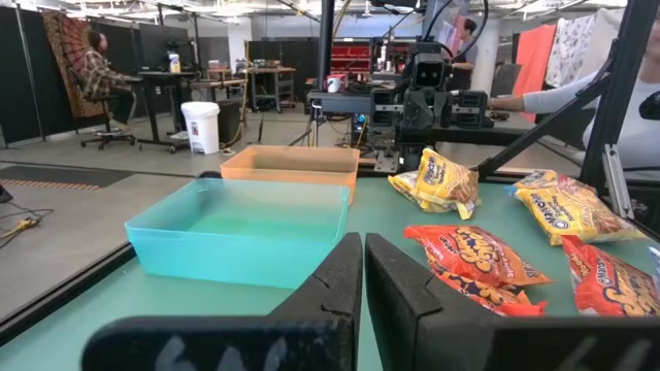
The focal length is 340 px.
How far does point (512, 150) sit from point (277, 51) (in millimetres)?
5216

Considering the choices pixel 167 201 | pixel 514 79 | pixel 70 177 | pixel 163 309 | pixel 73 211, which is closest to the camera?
pixel 163 309

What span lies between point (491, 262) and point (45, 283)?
2297 mm

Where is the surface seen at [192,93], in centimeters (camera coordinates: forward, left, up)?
(489.9, 207.1, 140.9)

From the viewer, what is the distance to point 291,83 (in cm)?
546.9

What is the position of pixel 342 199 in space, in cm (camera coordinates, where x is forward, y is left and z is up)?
(51.0, -1.5, -1.6)

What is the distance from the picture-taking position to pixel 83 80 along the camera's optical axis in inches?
169.66

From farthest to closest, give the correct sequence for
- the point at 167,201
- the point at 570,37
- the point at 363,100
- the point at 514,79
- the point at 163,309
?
the point at 514,79, the point at 570,37, the point at 363,100, the point at 167,201, the point at 163,309

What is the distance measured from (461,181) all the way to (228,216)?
1.312 feet

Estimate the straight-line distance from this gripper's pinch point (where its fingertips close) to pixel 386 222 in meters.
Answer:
0.45

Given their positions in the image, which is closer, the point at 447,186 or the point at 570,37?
the point at 447,186

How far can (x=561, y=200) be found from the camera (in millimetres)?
528

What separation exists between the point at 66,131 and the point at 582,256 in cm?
619.0

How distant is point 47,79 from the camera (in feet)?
14.75

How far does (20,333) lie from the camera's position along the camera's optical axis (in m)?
0.32

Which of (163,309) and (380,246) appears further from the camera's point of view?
(163,309)

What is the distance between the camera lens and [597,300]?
11.86 inches

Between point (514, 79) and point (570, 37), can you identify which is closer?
point (570, 37)

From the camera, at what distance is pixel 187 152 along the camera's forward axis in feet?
13.97

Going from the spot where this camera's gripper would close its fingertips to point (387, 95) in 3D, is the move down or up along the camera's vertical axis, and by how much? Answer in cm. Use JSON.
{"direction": "up", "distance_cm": 17.7}

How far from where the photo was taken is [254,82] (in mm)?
5311

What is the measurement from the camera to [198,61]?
15.609ft

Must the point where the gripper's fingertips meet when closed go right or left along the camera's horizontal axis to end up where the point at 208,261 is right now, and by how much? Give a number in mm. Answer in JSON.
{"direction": "left", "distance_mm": 150}

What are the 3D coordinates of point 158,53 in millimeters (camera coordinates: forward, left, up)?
(4273, 2252, 1753)

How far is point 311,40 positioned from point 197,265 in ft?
17.69

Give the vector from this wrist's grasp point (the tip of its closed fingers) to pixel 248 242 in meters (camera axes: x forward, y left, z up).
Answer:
(0.250, 0.101, -0.039)

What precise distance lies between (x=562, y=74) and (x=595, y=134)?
15.145 feet
